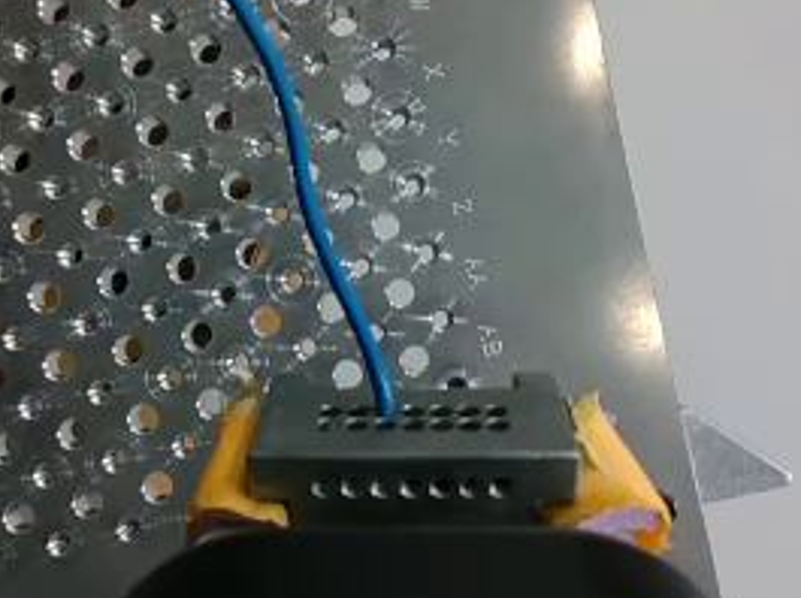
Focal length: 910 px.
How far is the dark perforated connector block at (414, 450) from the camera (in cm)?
11.0
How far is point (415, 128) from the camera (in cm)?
26.3
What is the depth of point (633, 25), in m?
0.28
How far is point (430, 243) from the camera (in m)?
0.26
